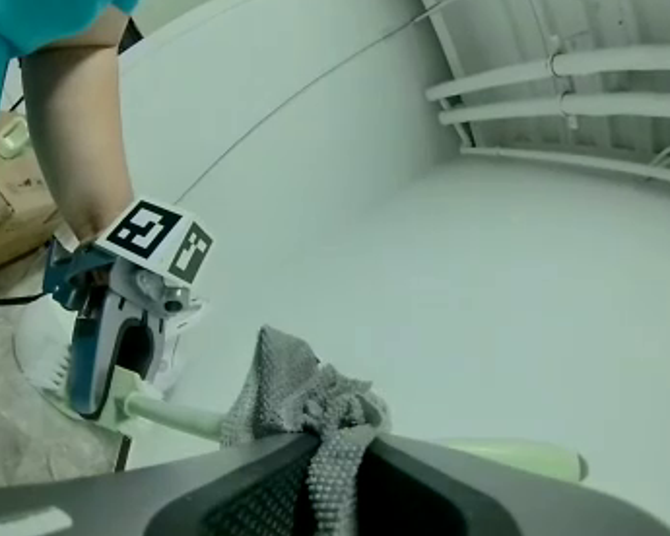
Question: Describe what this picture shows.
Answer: A gripper pinches a grey cloth against a pale green handle, while a person's arm with a second gripper bearing black-and-white markers holds the brush end near a plain pale wall.

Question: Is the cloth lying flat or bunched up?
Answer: The cloth is bunched up.

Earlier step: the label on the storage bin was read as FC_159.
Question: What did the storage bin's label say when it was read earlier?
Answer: The label said FC_159.

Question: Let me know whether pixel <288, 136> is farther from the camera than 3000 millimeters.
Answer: No

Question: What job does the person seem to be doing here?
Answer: They seem to be using a cloth to wipe down a long-handled brush.

